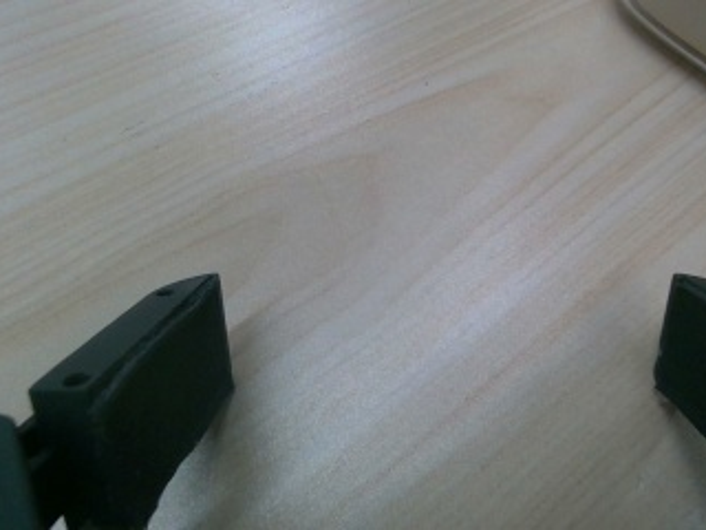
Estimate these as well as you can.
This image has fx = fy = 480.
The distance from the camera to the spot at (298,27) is sixteen centimetres.
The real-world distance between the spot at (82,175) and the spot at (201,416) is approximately nine centimetres.
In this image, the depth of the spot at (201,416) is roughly eight centimetres.
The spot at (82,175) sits fourteen centimetres from the camera.
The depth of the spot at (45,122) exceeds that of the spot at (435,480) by five centimetres.
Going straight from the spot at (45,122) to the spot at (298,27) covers eight centimetres.
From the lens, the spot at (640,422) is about nine centimetres away.
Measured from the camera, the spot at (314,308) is eleven centimetres away.
